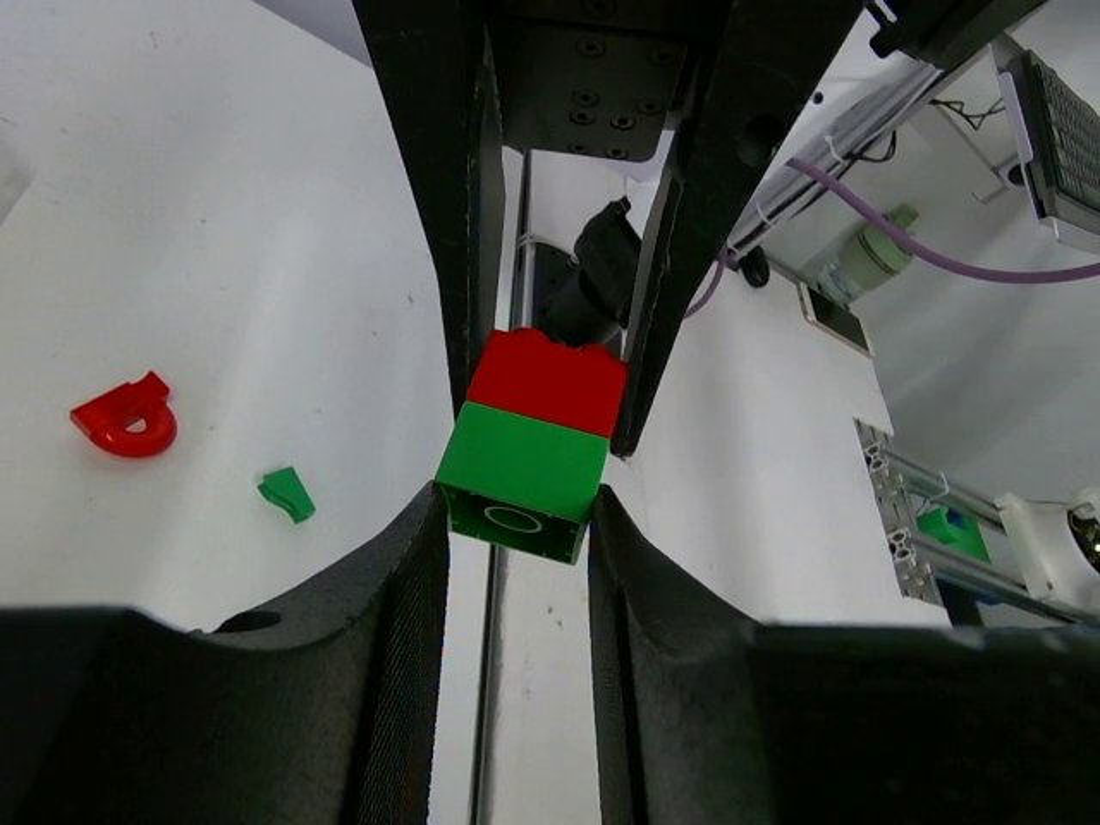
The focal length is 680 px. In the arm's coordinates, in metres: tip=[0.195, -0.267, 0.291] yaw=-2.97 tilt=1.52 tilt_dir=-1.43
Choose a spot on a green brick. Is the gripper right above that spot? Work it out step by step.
Green brick: at (521, 464)
Where the gripper would land: (520, 496)
Error right in the image ≈ -0.006 m
Error up in the image ≈ 0.000 m
Image right, in the arm's axes = (cos(yaw), sin(yaw)) = (cos(-2.97), sin(-2.97)) = (-0.985, -0.171)
Image up, in the arm's axes = (-sin(yaw), cos(yaw)) = (0.171, -0.985)
Move = error right × image right + error up × image up = -0.006 × (-0.985, -0.171) + 0.000 × (0.171, -0.985) = (0.006, 0.001) m
Goal = tip + move = (0.195, -0.267) + (0.006, 0.001) = (0.201, -0.266) m
Length of the move = √(0.006² + 0.001²) = 0.006 m
Lined up (within 0.02 m)? 0.006 < 0.02, so yes
